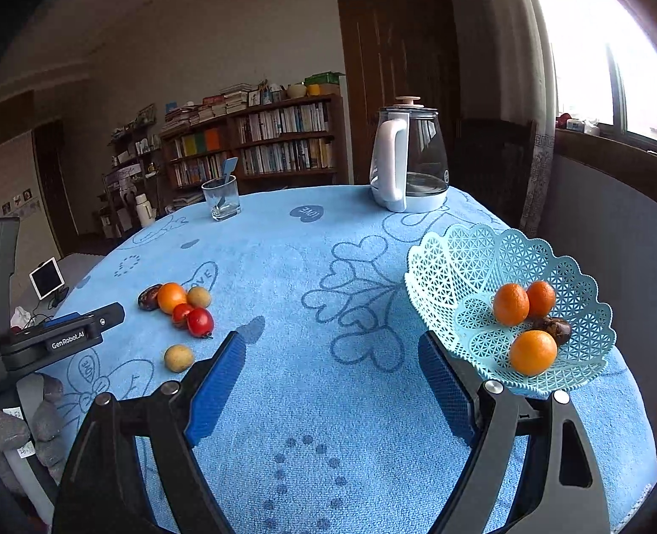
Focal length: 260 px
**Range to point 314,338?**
Point 314,338 appears at a camera distance of 0.22 m.

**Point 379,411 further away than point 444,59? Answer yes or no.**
No

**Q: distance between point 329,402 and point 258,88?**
The straight-line distance between point 329,402 and point 258,88 is 2.00 m.

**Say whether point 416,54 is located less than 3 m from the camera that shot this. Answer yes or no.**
Yes

